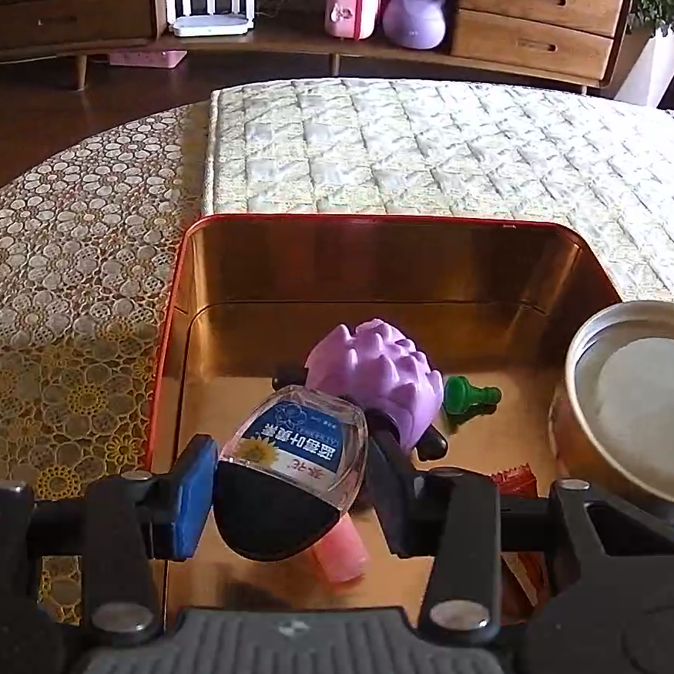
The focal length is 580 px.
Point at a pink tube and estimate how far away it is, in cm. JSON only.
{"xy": [340, 554], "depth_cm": 18.2}
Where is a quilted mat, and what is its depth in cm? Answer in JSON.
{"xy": [452, 158], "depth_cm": 41.0}
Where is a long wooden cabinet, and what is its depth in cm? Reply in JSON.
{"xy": [221, 4], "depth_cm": 157.0}
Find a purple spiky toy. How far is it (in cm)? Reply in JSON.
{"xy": [375, 370], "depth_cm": 19.6}
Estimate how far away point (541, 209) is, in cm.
36.9
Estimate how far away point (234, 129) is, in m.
0.414
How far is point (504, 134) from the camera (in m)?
0.448
